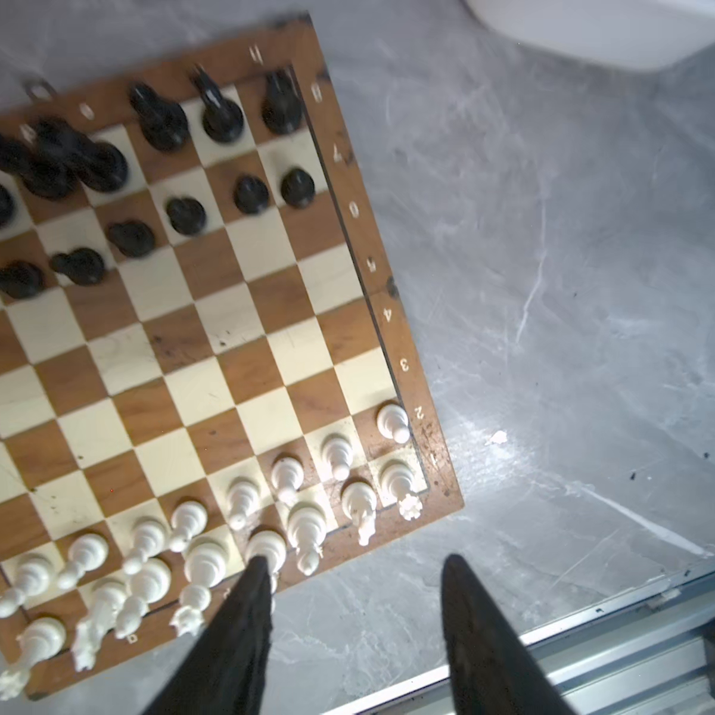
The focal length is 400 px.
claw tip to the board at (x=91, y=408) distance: 16 centimetres
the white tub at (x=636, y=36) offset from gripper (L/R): 12 centimetres right
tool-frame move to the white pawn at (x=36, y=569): 15 centimetres left, 8 centimetres down, 6 centimetres forward
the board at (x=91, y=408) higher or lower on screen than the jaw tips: higher
